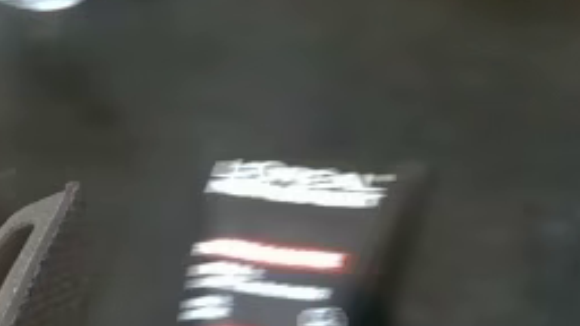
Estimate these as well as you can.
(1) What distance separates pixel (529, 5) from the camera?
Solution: Roughly 0.265 m.
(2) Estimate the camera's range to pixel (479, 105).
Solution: The depth is 0.258 m.
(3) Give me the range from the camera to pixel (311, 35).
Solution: Maybe 0.281 m.
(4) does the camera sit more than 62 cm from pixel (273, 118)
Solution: no
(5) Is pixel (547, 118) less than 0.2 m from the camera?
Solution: no
